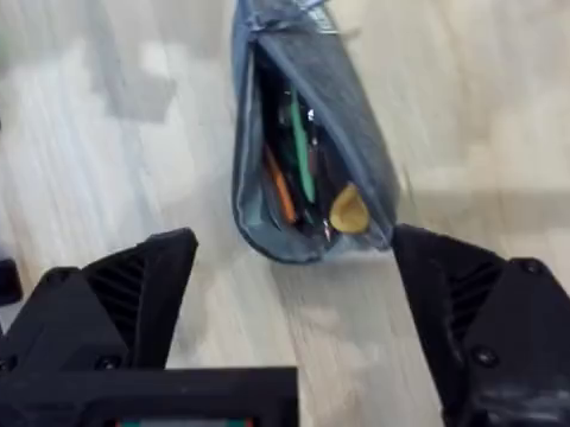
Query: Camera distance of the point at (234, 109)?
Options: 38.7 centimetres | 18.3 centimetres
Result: 38.7 centimetres
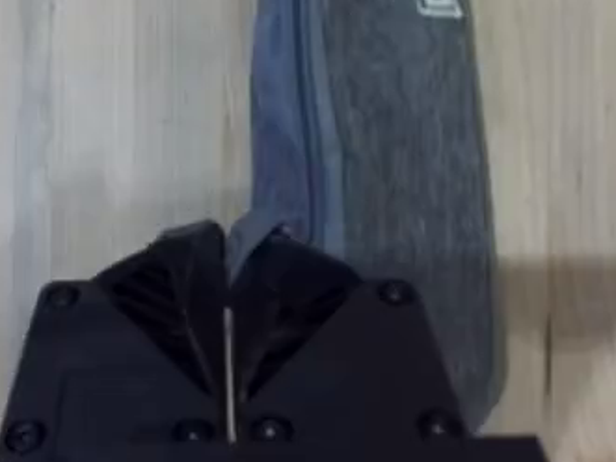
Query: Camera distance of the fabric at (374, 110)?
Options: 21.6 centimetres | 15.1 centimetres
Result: 21.6 centimetres
